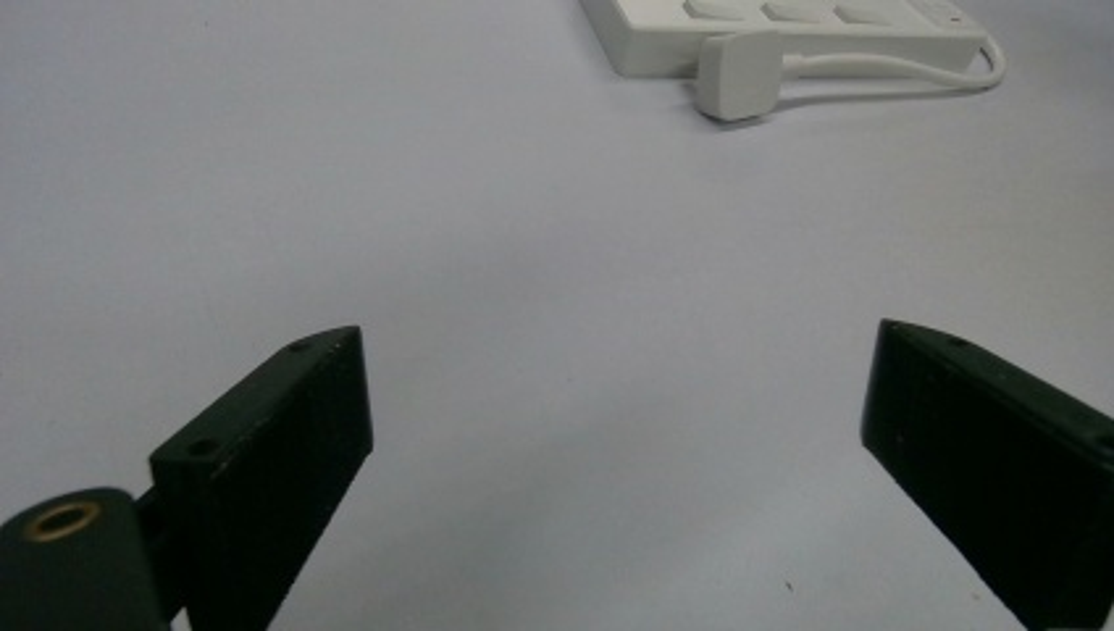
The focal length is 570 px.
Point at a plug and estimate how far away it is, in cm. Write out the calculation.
Position in the image: (739, 56)
Edge pixels: (697, 76), (781, 76)
Size in pixels = 781 − 697 = 84 px
Real size ≈ 4.0 cm
Distance from the camera = focal length × real size ÷ size in pixels = 570 × 4.0 ÷ 84 = 27.1 cm
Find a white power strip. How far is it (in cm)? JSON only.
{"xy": [870, 38], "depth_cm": 29.5}
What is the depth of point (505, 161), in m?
0.229
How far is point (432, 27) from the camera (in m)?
0.285
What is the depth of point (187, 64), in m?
0.240
